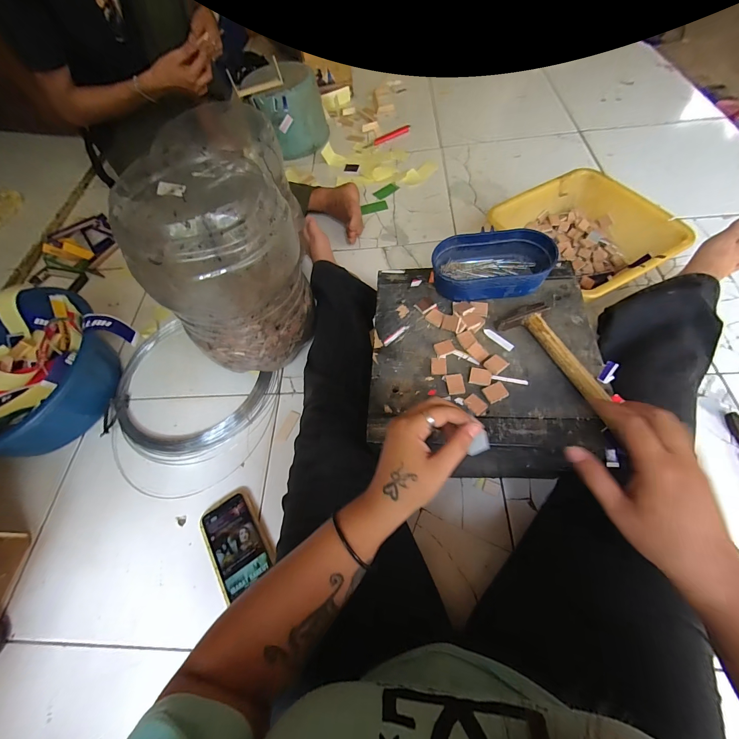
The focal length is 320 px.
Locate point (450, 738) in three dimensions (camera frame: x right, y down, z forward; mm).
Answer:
(44, 198, 171)

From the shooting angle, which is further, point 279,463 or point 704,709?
point 279,463

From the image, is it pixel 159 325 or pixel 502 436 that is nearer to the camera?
pixel 502 436

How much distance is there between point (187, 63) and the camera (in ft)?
2.461

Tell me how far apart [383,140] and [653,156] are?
75.2cm

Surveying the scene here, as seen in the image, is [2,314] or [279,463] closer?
[279,463]

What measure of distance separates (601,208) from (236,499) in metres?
0.908

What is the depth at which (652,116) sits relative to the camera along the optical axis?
90.5 centimetres

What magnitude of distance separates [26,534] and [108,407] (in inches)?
9.31

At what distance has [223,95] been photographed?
3.997ft

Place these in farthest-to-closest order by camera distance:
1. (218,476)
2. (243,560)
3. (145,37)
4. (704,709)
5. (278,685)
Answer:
(145,37) > (218,476) > (243,560) > (704,709) > (278,685)

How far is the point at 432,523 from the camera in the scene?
50.0 centimetres

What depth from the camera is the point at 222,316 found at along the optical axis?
466mm

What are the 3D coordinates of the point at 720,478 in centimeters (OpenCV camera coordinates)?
(55.2, 17.1, 50.2)

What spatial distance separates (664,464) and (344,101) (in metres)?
1.419

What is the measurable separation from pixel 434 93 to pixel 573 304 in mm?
1095

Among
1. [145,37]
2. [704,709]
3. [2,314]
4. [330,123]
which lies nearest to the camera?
[704,709]

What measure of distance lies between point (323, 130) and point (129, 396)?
97.4 centimetres

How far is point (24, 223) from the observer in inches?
41.05

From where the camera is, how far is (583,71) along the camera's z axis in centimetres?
112.7

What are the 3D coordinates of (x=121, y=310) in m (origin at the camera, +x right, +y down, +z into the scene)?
(-0.625, -0.149, 0.803)

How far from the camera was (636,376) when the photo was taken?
0.494 metres

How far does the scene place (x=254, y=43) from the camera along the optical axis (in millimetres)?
1512
